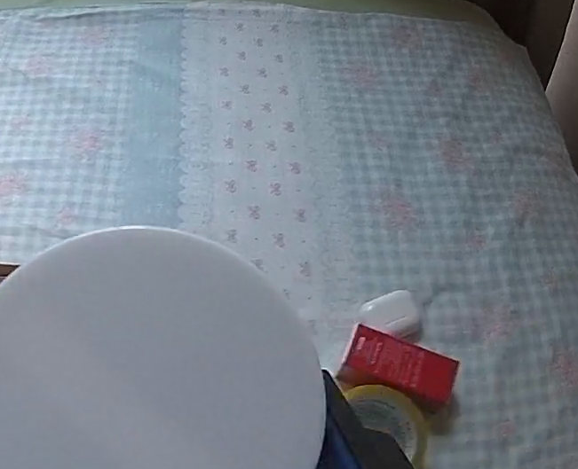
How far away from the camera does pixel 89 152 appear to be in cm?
58.7

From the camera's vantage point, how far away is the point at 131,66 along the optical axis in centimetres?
66.6

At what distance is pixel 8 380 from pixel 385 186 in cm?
55.0

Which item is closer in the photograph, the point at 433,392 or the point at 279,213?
the point at 433,392

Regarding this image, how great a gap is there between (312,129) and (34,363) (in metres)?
0.57

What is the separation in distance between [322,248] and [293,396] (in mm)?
462

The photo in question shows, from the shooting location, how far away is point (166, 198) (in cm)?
56.5

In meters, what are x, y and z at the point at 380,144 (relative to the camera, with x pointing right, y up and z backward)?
(0.110, 0.103, -0.632)

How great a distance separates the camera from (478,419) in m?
0.47

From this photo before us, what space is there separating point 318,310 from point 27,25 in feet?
1.92

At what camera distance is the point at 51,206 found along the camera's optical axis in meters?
0.54

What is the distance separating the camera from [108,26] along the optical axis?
2.310ft

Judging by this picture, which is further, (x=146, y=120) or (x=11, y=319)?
(x=146, y=120)

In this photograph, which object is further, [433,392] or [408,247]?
[408,247]

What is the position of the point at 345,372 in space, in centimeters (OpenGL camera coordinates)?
(5.3, -11.9, -46.9)

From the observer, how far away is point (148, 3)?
73.7cm

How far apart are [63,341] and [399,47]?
72.6cm

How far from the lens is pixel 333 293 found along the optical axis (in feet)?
1.74

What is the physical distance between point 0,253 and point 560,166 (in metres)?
0.69

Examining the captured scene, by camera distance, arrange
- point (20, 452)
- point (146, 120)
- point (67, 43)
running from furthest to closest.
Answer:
1. point (67, 43)
2. point (146, 120)
3. point (20, 452)

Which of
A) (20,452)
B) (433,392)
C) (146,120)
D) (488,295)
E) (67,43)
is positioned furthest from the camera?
(67,43)

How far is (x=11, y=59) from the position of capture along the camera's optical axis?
2.161 ft

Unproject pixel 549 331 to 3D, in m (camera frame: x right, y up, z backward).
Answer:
(0.282, -0.097, -0.526)
